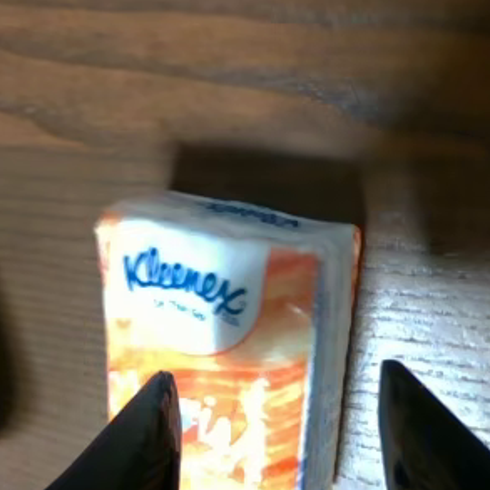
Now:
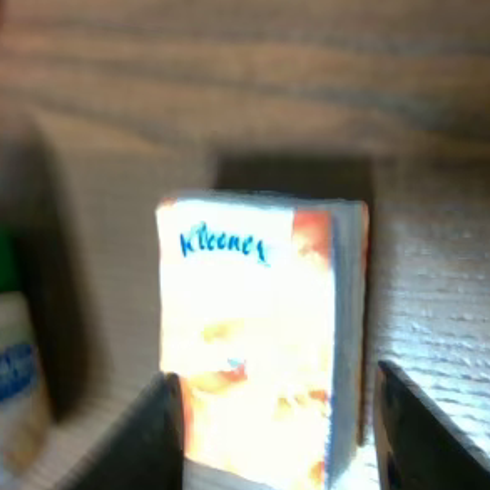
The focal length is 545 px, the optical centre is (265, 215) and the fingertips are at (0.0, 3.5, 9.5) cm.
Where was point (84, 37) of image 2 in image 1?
out of view
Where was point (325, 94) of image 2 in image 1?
[247, 78]
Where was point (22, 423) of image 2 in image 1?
out of view
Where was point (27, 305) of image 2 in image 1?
out of view
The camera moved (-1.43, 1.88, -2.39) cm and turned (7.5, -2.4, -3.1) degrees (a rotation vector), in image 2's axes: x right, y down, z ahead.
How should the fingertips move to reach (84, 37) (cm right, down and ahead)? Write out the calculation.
Same point in image 1: out of view, so can't triangulate
Depth by eye ≈ 18.6 cm
Right of the camera = (x − centre x) × depth / focal length = (84 − 265) × 18.6 / 545 = -6.2 cm
Down from the camera = (y − centre y) × depth / focal length = (37 − 215) × 18.6 / 545 = -6.1 cm
Offset = (right, down, depth) − fingertips = (-6.2, -6.1, 18.6) − (0.0, 3.5, 9.5) = (-6.2, -9.6, 9.1) cm
If I closed now, would that point be between the fingertips? no
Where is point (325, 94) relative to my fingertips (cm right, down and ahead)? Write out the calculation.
Same point in image 1: (247, 78)
Lens distortion: small
With the camera's turn undone = (247, 78) rotated by (-7.5, 2.4, 3.1) degrees = (275, 152)
Disparity in y = 152 − 94 = 58 px
Pixels from centre = 152 − 215 = -63 px
Depth = (focal length × move down − pixels from centre × move ahead) / disparity = (545 × 1.88 − (-63) × (-2.39)) / 58 = (1024.6 − 150.57) / 58 = 874.03 / 58 = 15.1 cm
Right of the camera = (x − centre x) × depth / focal length = (325 − 265) × 15.1 / 545 = 1.7 cm
Down from the camera = (y − centre y) × depth / focal length = (94 − 215) × 15.1 / 545 = -3.4 cm
Offset = (right, down, depth) − fingertips = (1.7, -3.4, 15.1) − (0.0, 3.5, 9.5) = (1.7, -6.9, 5.6) cm
If I closed now, would that point be between the fingertips? no
